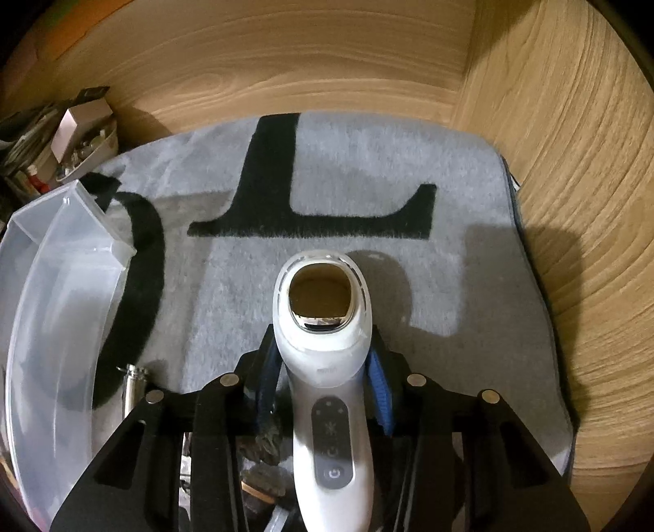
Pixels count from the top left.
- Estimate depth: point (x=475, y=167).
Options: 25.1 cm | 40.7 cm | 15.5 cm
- 15.5 cm
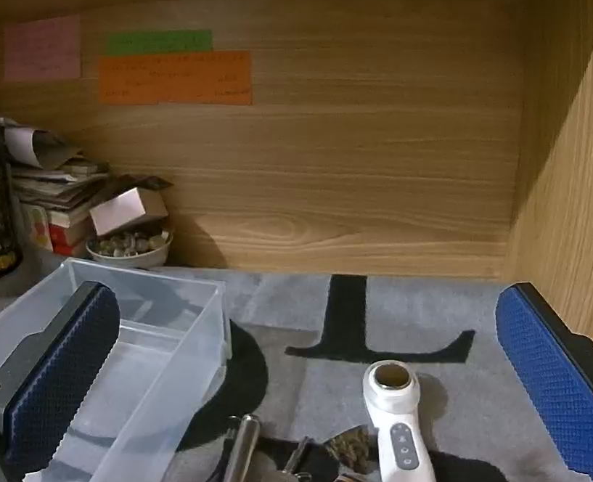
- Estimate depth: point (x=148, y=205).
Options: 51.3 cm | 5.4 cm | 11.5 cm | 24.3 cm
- 51.3 cm
